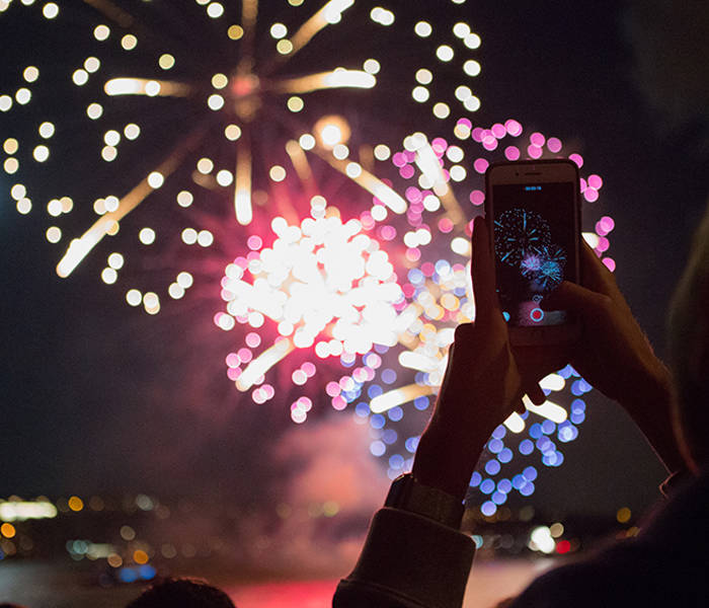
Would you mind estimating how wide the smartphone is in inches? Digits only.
2.6
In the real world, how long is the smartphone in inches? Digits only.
5.4
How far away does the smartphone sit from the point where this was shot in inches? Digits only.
40.5
